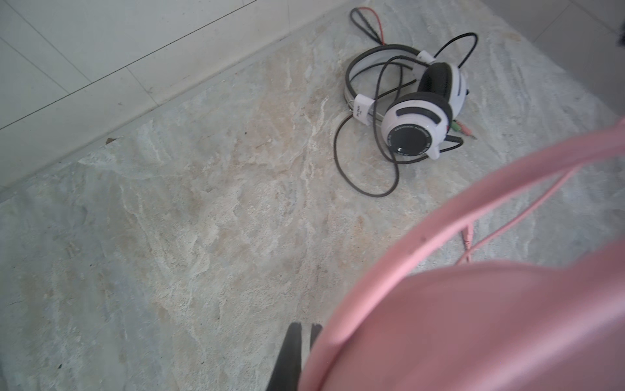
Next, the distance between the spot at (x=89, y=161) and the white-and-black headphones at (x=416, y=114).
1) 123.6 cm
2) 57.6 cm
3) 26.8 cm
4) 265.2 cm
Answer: 2
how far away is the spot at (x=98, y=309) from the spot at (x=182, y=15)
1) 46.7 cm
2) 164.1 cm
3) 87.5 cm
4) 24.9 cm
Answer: 1
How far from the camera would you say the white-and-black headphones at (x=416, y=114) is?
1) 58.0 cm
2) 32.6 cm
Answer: 2
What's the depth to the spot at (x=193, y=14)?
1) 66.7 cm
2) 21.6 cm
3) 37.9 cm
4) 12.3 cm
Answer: 3
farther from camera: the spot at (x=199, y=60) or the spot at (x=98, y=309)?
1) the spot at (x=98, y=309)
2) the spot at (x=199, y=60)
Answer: 2
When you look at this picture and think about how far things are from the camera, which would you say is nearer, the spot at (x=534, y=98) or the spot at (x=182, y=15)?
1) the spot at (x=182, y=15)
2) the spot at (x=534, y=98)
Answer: 1
